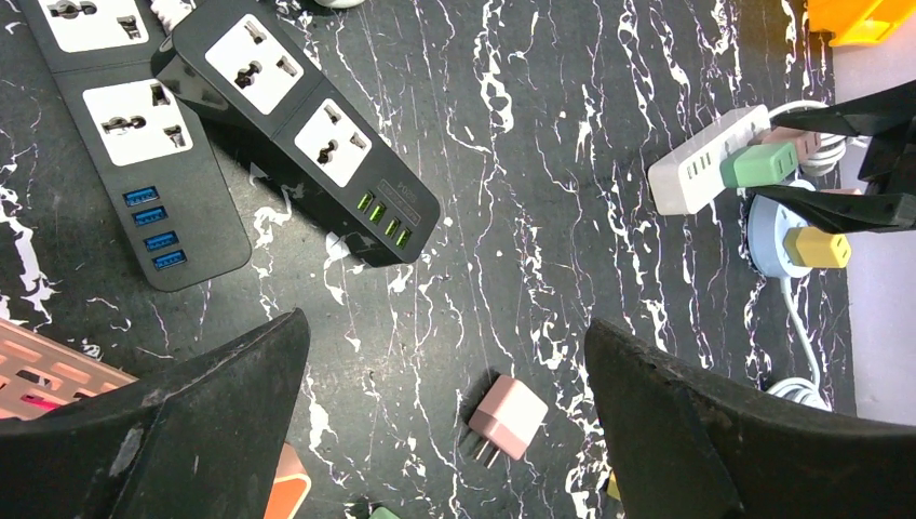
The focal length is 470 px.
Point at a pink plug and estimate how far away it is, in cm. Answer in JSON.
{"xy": [510, 411], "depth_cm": 32.7}
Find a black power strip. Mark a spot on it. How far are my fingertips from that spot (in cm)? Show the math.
Where the fingertips would meet: pixel (442, 319), depth ~ 14.9 cm
Black power strip: pixel (230, 64), depth ~ 20.4 cm
Ahead = object depth - fingertip depth = 20.4 - 14.9 = 5.5 cm
Right of the fingertips ~ -9.4 cm
Down from the fingertips ~ -10.6 cm
Total distance = sqrt(ahead**2 + right**2 + down**2) = sqrt(5.5**2 + (-9.4)**2 + (-10.6)**2) = 15.2 cm
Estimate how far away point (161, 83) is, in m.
0.214
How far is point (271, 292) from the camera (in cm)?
27.0
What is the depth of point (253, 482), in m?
0.109
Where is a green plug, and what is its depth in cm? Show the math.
Pixel: (762, 164)
Edge pixels: (756, 146), (762, 185)
Apparent span = sqrt((762 - 756)**2 + (185 - 146)**2) = 39 px
True span ~ 3.5 cm
Distance from the camera = focal length * true span / apparent span = 470 * 3.5 / 39 = 42.2 cm
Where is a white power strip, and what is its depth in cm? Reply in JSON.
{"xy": [685, 175], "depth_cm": 39.9}
